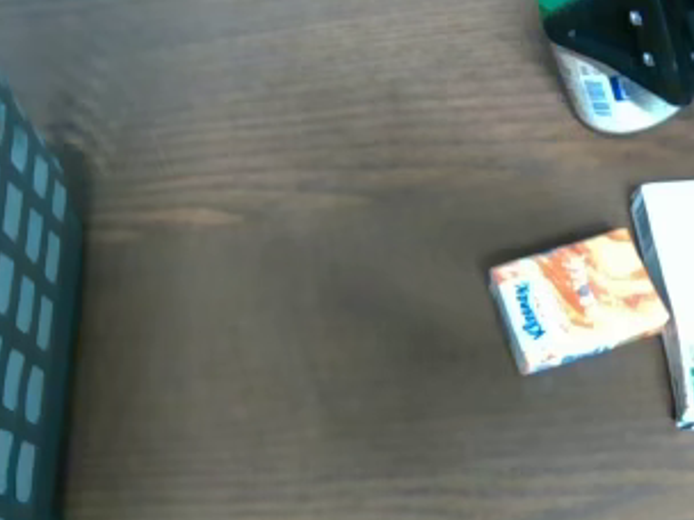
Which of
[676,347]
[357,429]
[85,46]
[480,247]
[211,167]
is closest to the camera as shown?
[676,347]

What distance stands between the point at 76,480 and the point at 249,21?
0.312 metres

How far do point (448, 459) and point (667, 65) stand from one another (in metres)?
0.210

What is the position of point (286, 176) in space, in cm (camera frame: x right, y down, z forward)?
(-3.6, -5.0, 45.2)

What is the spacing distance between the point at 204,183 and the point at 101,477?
0.593 feet

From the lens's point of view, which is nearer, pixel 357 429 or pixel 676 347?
pixel 676 347

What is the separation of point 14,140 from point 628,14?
0.287 meters

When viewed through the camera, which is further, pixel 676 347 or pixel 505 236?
pixel 505 236

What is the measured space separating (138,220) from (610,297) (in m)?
0.277

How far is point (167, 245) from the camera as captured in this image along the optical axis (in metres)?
0.445

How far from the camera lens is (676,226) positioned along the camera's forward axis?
1.202ft

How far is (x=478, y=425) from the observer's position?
0.369m

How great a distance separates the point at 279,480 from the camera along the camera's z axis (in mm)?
374

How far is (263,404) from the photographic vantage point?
39.2 centimetres

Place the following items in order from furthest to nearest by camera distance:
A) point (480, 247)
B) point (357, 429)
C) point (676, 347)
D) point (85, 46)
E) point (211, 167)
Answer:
point (85, 46)
point (211, 167)
point (480, 247)
point (357, 429)
point (676, 347)

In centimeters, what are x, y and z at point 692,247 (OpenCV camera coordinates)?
(17.2, -0.6, 36.1)

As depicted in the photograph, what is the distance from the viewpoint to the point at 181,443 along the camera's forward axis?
0.391 metres

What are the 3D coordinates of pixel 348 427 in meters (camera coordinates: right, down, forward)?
(0.001, 0.087, 0.380)

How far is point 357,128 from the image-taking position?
459 millimetres

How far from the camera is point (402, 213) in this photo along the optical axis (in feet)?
1.405

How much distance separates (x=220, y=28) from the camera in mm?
515

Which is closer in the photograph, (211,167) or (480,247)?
(480,247)
